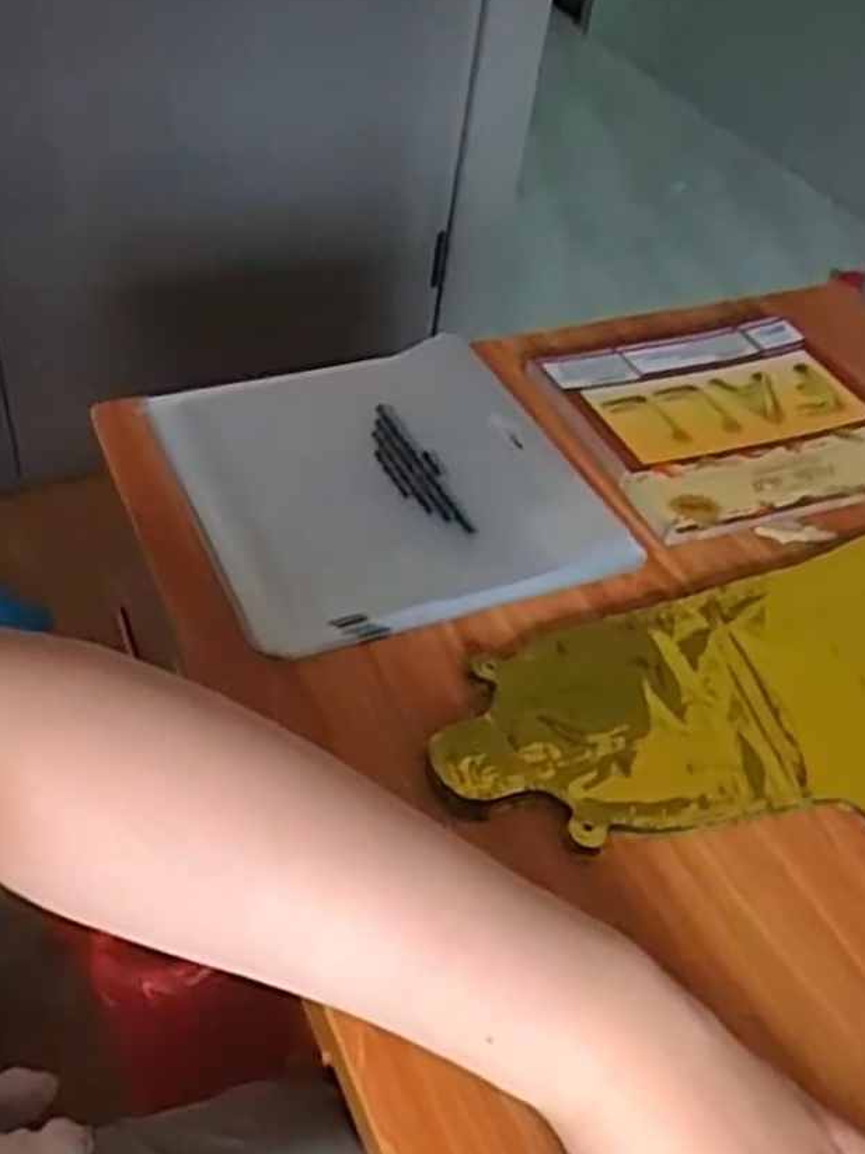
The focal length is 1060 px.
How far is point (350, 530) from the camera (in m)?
0.558
